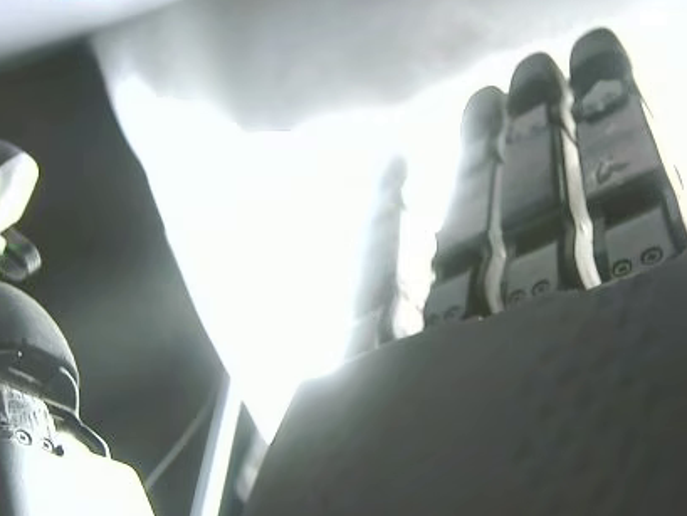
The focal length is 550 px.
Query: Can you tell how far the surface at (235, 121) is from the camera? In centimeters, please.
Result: ~47.5 centimeters
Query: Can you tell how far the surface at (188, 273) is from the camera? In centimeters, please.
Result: ~62.3 centimeters
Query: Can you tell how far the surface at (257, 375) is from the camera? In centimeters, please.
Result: ~64.3 centimeters
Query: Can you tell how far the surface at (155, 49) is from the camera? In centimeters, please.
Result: ~48.9 centimeters
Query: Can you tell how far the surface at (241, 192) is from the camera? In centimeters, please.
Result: ~51.5 centimeters
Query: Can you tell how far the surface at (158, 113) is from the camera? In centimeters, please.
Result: ~52.8 centimeters
